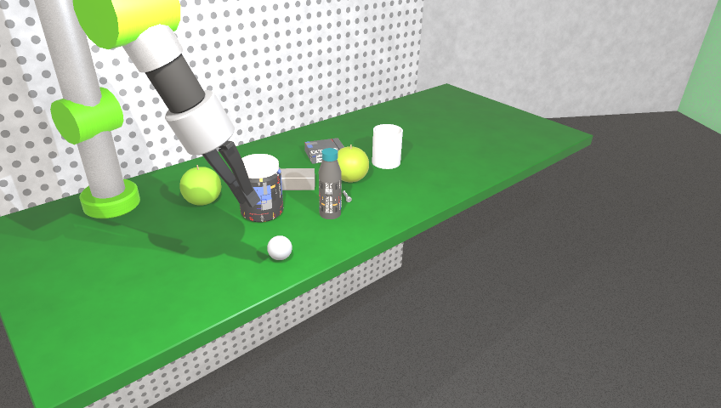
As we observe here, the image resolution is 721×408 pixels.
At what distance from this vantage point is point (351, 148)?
1.119 m

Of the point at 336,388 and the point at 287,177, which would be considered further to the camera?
the point at 336,388

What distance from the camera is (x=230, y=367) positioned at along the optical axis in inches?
70.80

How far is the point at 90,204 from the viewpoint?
983 millimetres

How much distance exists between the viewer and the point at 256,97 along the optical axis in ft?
4.708

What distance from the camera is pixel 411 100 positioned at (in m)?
1.581

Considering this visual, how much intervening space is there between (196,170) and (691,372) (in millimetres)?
1825

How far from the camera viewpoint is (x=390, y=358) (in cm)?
185.1

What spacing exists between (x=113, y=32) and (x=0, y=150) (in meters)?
0.697

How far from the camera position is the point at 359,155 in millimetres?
1107

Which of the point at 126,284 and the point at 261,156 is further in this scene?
the point at 261,156

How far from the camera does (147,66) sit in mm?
628

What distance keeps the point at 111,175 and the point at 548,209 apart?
228.1 cm

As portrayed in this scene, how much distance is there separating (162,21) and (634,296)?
216.3 cm

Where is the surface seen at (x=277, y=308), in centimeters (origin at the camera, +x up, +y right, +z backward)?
(-38.0, -30.0, -186.8)

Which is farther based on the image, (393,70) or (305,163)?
(393,70)

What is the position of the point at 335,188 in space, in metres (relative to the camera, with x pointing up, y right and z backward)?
(0.030, -0.048, -0.983)
